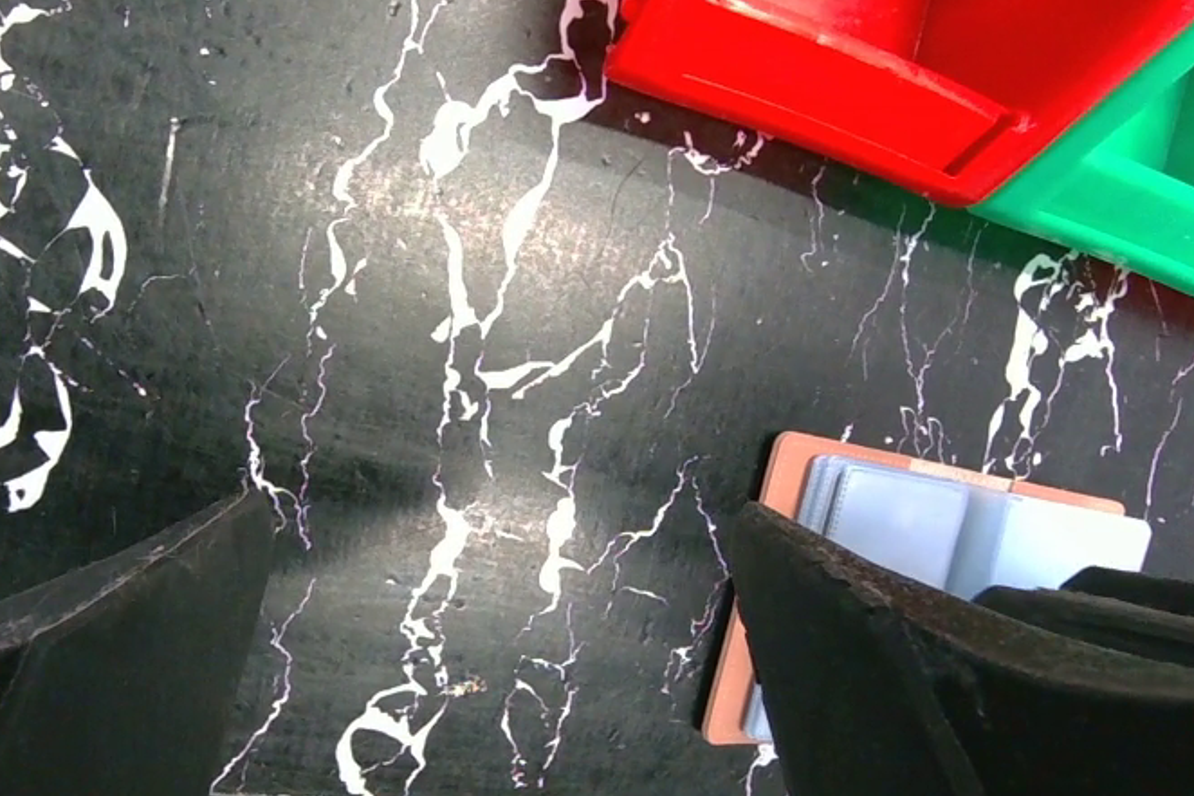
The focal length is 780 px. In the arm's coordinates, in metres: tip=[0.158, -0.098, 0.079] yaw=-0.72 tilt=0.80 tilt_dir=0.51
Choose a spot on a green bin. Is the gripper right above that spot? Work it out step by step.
Green bin: pixel (1155, 186)
Going straight down, the gripper lands at: (417, 459)
Gap right in the picture ≈ 0.205 m
Gap up in the picture ≈ 0.075 m
Picture right, in the arm's axes = (cos(yaw), sin(yaw)) = (cos(-0.72), sin(-0.72)) = (0.752, -0.659)
Picture up, in the arm's axes = (-sin(yaw), cos(yaw)) = (0.659, 0.752)
Move = gap right * picture right + gap up * picture up = 0.205 * (0.752, -0.659) + 0.075 * (0.659, 0.752) = (0.204, -0.079) m
Goal = tip + move = (0.158, -0.098) + (0.204, -0.079) = (0.362, -0.177) m
Distance to move = sqrt(0.204^2 + (-0.079)^2) = 0.219 m
Lined up (within 0.02 m)? 0.219 >= 0.02, so no
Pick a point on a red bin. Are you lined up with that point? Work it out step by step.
Red bin: pixel (927, 82)
Going straight down, the gripper lands at: (417, 459)
Gap right in the picture ≈ 0.120 m
Gap up in the picture ≈ 0.096 m
Picture right, in the arm's axes = (cos(yaw), sin(yaw)) = (cos(-0.72), sin(-0.72)) = (0.752, -0.659)
Picture up, in the arm's axes = (-sin(yaw), cos(yaw)) = (0.659, 0.752)
Move = gap right * picture right + gap up * picture up = 0.120 * (0.752, -0.659) + 0.096 * (0.659, 0.752) = (0.154, -0.007) m
Goal = tip + move = (0.158, -0.098) + (0.154, -0.007) = (0.312, -0.105) m
Distance to move = sqrt(0.154^2 + (-0.007)^2) = 0.154 m
Lined up (within 0.02 m)? 0.154 >= 0.02, so no
